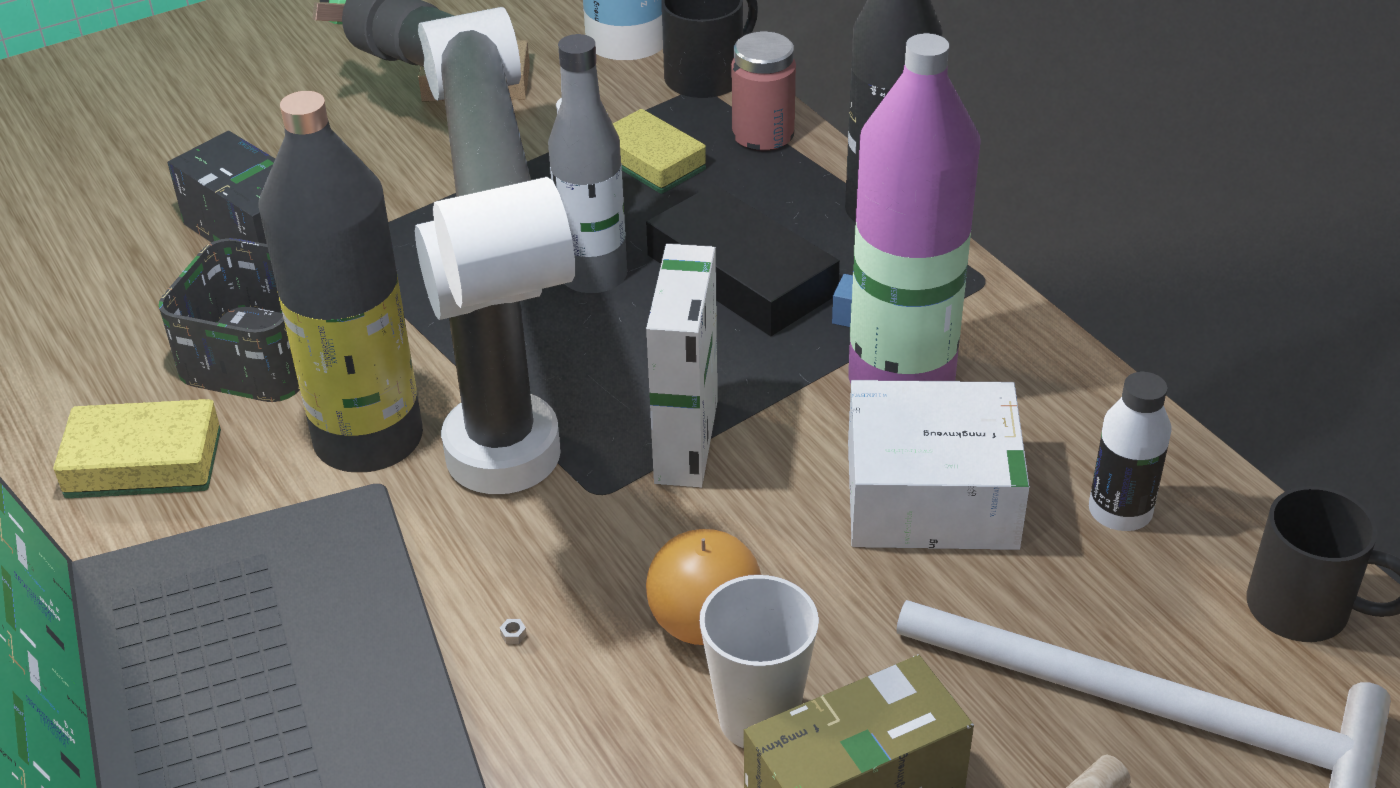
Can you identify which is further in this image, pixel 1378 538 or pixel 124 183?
pixel 1378 538

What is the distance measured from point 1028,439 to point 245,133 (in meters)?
0.842

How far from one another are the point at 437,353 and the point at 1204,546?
2.097ft

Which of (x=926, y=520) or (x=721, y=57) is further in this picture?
(x=721, y=57)

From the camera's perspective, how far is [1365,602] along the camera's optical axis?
1224mm

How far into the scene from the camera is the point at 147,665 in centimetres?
121.8

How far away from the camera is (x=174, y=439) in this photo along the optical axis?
4.454 ft

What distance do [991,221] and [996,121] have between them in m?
0.286

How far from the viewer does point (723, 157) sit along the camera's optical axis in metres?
1.688

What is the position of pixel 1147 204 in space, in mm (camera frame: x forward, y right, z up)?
(2771, 707, 299)

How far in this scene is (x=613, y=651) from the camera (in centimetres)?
123.5

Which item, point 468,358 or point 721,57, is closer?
point 468,358

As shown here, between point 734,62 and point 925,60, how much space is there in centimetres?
45.0

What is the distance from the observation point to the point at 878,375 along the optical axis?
1398 mm

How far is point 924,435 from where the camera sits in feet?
4.255

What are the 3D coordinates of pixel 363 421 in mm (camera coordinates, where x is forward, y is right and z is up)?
(1339, -257, -21)

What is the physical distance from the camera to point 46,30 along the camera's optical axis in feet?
6.094
